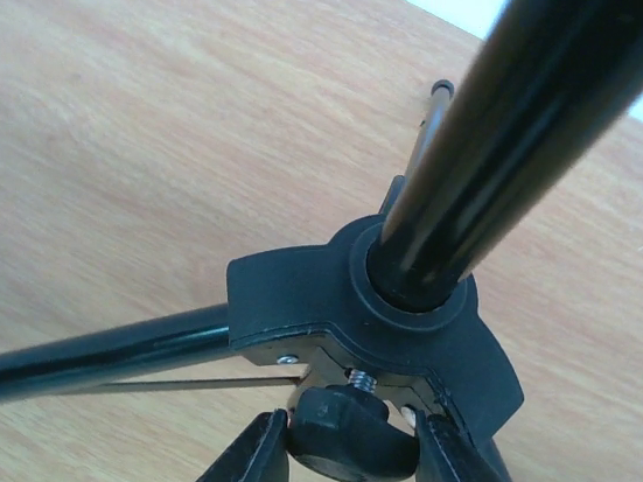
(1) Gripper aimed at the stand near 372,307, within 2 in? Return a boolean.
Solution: true
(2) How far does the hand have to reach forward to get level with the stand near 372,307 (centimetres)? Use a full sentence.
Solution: The forward offset of the stand near 372,307 from the gripper's fingertips along the tool axis is 0.8 cm.
